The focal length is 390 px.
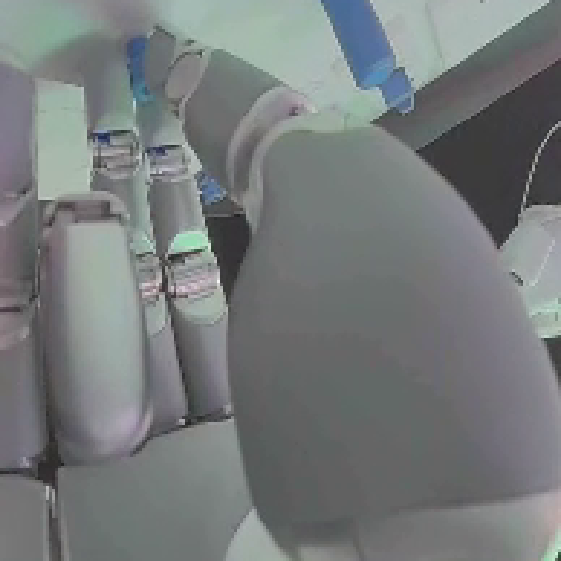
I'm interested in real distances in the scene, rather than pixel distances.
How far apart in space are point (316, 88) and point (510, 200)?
0.633m

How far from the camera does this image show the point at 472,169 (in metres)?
0.715

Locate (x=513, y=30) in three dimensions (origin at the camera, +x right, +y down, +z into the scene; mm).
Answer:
(233, -185, 309)

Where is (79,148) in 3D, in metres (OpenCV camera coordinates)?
(-0.100, -0.050, 0.172)

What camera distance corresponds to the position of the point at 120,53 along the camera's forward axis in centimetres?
11.6

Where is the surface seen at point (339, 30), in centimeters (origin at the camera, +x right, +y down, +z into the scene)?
(2.1, -6.7, 11.9)

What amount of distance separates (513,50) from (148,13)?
44.6cm

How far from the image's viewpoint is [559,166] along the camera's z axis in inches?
25.46

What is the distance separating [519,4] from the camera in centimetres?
24.2

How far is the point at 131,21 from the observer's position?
0.358ft

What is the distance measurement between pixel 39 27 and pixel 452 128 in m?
0.773

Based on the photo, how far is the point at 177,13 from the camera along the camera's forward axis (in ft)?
0.380

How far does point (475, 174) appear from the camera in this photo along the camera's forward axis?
71.5 cm

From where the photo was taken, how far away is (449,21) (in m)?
0.222

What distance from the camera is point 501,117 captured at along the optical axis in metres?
0.675
